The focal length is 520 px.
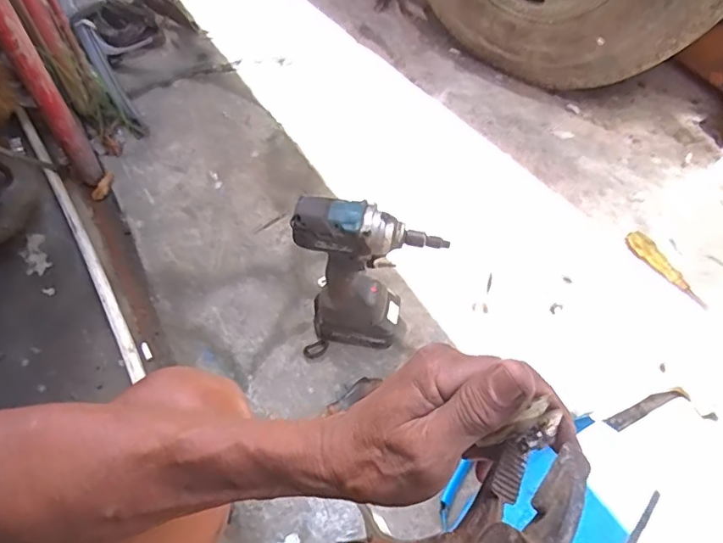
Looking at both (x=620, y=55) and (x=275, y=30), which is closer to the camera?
(x=620, y=55)

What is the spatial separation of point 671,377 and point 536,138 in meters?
0.509

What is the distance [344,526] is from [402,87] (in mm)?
855

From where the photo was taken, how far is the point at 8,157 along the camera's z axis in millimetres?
878

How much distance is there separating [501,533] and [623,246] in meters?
0.726

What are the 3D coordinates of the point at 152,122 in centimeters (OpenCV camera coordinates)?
(-41.4, -29.5, 103.9)

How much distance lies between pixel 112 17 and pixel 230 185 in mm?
557

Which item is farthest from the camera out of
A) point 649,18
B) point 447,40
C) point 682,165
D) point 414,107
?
point 447,40

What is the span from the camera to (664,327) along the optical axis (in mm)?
746

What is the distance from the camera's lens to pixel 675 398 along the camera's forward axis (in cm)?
68.0

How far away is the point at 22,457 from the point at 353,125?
931 mm

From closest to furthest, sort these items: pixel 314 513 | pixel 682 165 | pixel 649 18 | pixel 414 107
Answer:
pixel 314 513 < pixel 649 18 < pixel 682 165 < pixel 414 107

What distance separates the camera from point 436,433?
0.241 m

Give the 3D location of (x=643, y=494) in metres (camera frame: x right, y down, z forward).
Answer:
(0.314, 0.247, 0.583)

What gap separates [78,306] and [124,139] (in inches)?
15.35

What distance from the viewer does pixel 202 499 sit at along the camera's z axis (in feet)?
0.994

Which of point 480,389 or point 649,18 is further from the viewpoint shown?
point 649,18

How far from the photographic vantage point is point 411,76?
114.2cm

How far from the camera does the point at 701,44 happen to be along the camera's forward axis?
39.04 inches

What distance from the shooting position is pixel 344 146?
3.622ft

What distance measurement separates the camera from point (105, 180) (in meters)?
0.956

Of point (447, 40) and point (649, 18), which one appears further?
point (447, 40)

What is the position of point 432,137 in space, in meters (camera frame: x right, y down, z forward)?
(0.141, -0.264, 1.037)
